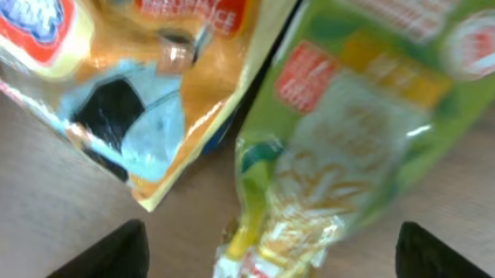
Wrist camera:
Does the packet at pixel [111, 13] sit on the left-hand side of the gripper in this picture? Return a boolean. true
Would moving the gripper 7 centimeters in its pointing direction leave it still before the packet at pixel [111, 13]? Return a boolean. false
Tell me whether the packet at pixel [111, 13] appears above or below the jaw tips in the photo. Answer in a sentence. In the photo, the packet at pixel [111, 13] is above the jaw tips.
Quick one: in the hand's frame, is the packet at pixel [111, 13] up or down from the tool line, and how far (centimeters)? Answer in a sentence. The gripper's vertical error to the packet at pixel [111, 13], expressed in its own frame, is 4.7 centimeters up.
